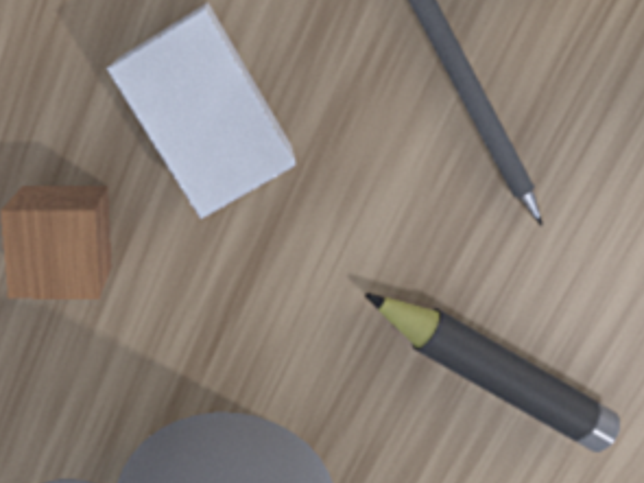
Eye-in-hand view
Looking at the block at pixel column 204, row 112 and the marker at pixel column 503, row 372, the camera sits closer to the block.
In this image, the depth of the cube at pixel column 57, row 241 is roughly 296 mm.
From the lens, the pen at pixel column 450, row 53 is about 312 mm away.
